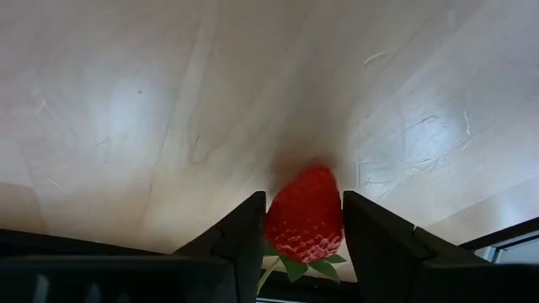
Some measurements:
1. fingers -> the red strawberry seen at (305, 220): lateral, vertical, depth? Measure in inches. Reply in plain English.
It needs 0.1 inches right, 0.1 inches down and 0.4 inches back.
